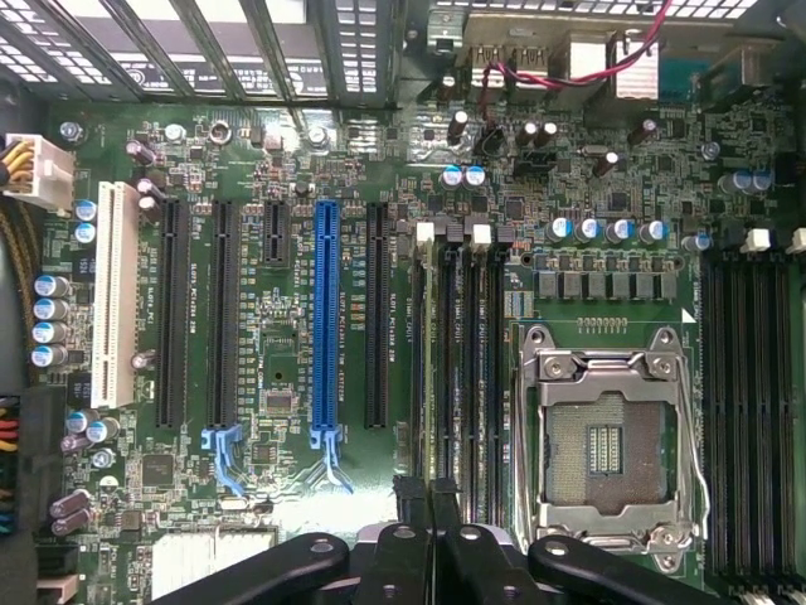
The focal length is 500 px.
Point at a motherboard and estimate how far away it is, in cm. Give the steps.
Pixel: (423, 290)
Opposite edges: (47, 354), (732, 345)
Size in the image = √((732 − 47)² + (354 − 345)²) = 685 px
Real size ≈ 28.2 cm
Distance = focal length × real size / size in the image = 500 × 28.2 / 685 = 20.6 cm
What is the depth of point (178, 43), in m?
0.166
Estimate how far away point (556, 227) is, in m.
0.206
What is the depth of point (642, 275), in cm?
20.9
